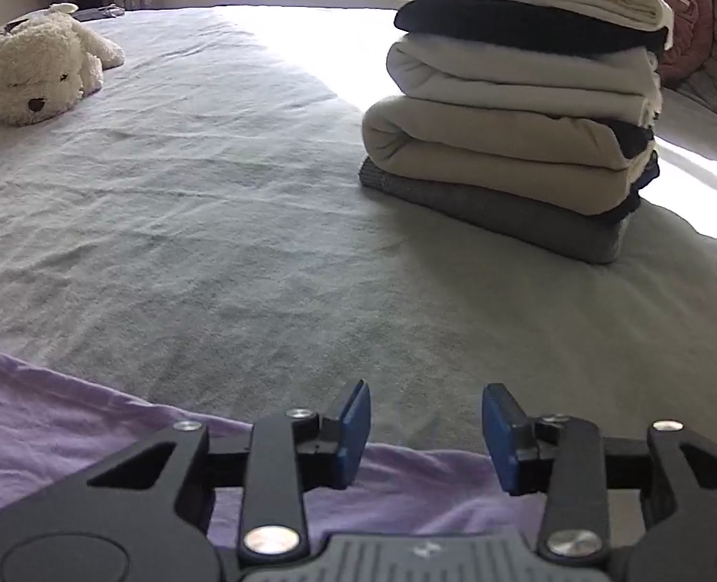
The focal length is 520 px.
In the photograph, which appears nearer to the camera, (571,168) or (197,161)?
(571,168)

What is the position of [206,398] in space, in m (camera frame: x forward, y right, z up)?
(0.209, -0.065, -0.045)

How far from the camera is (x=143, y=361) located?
0.22 meters

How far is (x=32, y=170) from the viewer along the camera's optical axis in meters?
0.39

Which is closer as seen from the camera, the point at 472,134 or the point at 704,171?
the point at 472,134

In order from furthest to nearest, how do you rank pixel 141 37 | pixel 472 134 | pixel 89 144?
pixel 141 37 → pixel 89 144 → pixel 472 134

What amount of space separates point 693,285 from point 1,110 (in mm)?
717

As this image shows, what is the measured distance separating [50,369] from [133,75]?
1.931 feet

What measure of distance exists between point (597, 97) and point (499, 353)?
0.16m

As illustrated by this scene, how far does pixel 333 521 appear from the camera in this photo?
6.42 inches

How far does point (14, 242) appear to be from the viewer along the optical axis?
295 millimetres

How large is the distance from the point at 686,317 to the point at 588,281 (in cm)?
6.6

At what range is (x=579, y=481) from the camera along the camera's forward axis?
0.07 metres

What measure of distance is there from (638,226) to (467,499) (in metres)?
0.28

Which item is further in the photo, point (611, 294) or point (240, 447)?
point (611, 294)

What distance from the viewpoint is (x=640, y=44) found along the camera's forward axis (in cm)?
24.3

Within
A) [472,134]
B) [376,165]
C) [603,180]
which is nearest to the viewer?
[603,180]

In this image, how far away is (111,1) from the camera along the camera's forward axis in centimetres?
215.2

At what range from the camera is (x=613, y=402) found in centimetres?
21.1

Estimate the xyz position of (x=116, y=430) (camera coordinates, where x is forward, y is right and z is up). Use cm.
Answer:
(18.6, -9.7, -5.6)

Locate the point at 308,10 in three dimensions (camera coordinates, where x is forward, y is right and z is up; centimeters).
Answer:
(123.7, -15.3, 74.4)

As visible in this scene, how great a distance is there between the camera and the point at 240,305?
0.840ft
